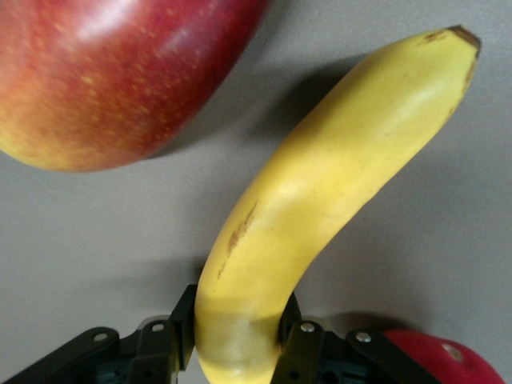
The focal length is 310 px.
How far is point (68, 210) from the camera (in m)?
0.15
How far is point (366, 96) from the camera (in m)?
0.09
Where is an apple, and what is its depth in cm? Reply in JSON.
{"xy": [104, 78], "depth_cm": 8.2}
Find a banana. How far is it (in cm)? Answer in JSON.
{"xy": [397, 98], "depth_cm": 8.9}
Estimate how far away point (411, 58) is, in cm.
8.9
